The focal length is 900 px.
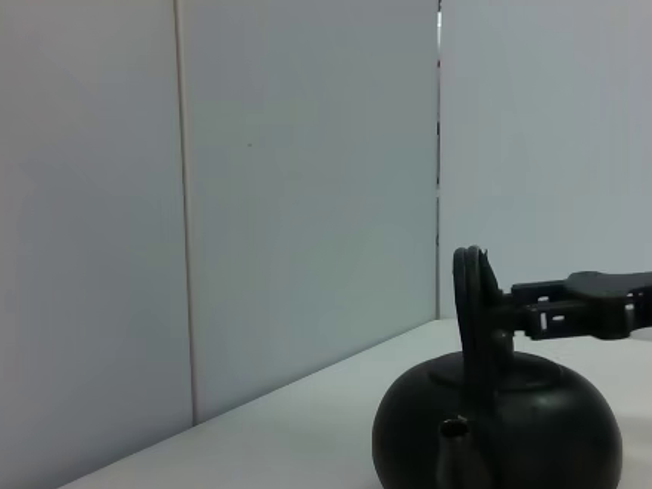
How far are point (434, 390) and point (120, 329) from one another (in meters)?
0.241

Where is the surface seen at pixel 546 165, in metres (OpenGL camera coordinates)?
(0.224, 0.081, -0.940)

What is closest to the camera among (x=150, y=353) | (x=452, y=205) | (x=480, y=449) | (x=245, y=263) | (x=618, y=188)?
(x=480, y=449)

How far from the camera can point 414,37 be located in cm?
92.8

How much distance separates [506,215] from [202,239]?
40.9cm

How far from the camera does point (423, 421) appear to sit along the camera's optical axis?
469 mm

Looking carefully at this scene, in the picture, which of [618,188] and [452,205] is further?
[452,205]

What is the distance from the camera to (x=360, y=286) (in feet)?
2.880

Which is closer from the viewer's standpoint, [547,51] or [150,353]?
[150,353]

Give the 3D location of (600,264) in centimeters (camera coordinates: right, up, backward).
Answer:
(27.5, -2.1, -92.5)

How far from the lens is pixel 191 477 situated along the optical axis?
58.2 centimetres

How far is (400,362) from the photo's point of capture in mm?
842

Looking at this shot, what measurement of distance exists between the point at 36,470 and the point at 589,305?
1.145 feet

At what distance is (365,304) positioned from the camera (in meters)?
0.886

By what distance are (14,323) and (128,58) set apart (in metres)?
0.192

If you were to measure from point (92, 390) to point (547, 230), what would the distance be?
0.533 metres

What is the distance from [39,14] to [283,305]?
32.9 cm

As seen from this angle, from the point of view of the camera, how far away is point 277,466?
0.600 metres

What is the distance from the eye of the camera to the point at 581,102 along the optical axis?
91.3cm

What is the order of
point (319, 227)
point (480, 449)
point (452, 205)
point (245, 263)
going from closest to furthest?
point (480, 449) → point (245, 263) → point (319, 227) → point (452, 205)

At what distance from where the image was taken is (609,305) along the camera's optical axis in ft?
1.591

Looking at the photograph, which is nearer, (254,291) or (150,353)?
(150,353)

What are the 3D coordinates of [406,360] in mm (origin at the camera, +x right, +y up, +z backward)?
(76, -109, -847)
